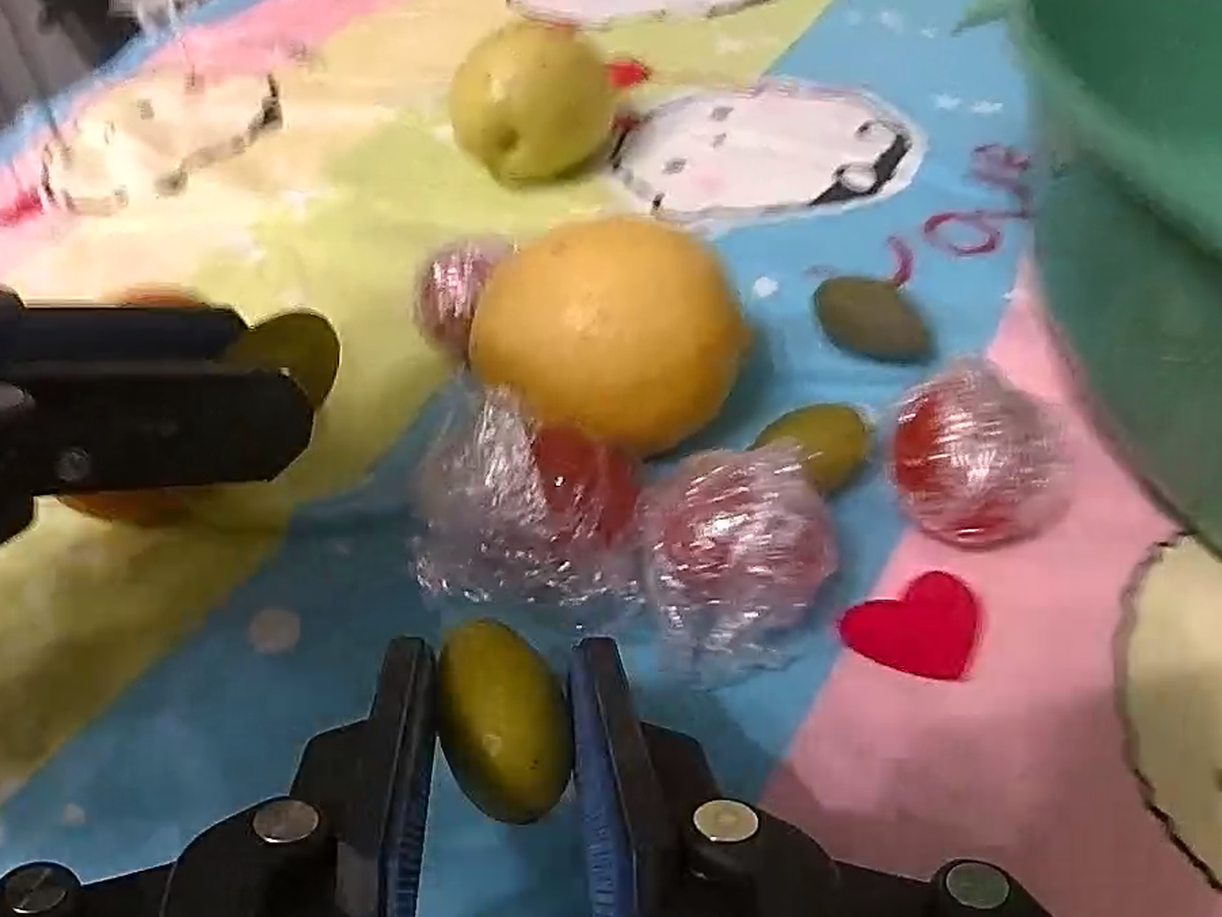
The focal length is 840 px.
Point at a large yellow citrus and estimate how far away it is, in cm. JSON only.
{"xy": [615, 326], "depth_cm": 15.8}
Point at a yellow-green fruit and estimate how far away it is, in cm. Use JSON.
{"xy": [502, 711], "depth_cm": 11.0}
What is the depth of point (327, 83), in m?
0.38
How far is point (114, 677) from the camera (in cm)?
16.7
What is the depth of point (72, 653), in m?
0.17
